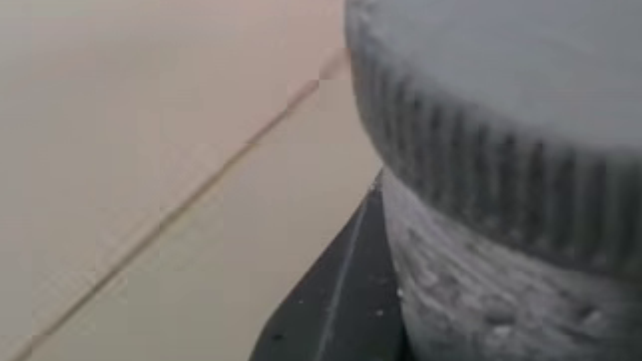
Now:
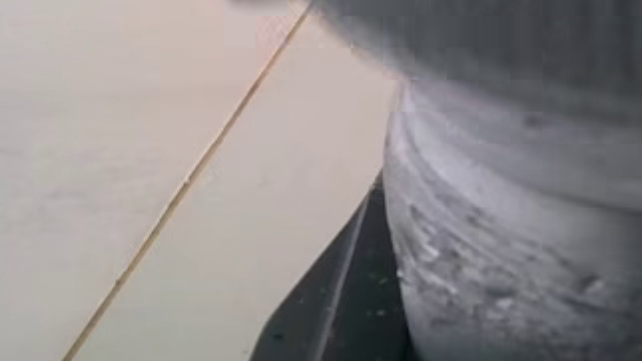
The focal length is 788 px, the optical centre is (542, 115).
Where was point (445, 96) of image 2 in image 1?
moved
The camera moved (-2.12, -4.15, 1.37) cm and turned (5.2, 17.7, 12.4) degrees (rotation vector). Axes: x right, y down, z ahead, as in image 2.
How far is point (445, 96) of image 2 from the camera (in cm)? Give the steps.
In image 1: it moved, so can't triangulate
Depth: about 5.3 cm
